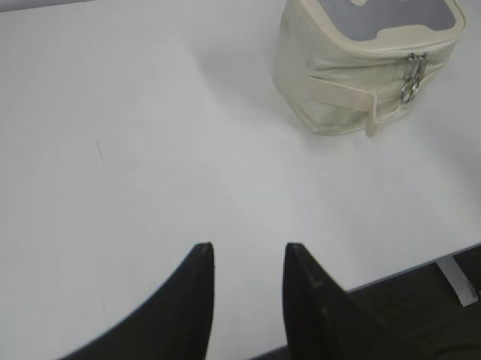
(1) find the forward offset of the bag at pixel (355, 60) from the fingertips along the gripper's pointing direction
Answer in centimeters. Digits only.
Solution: 26.6
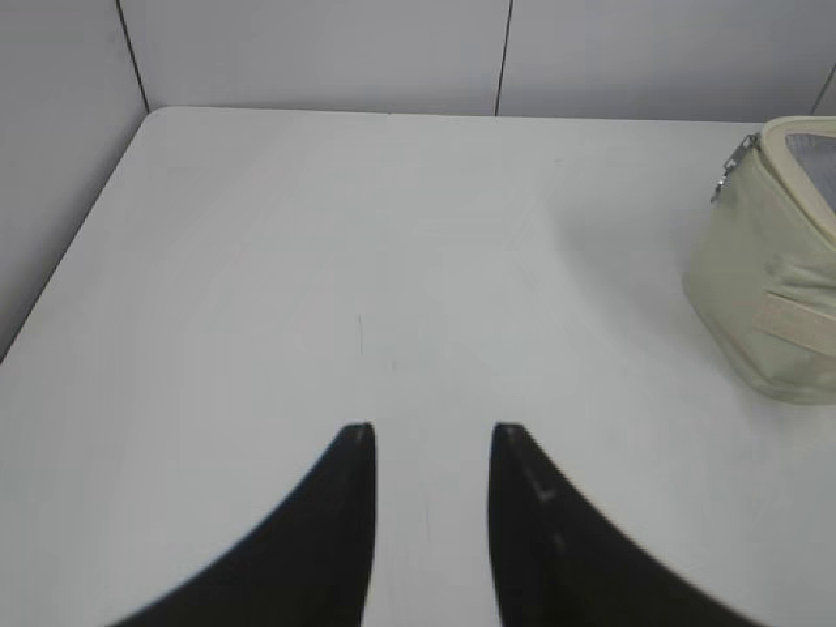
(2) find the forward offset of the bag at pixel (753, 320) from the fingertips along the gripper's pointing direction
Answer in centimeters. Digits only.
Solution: 28.7
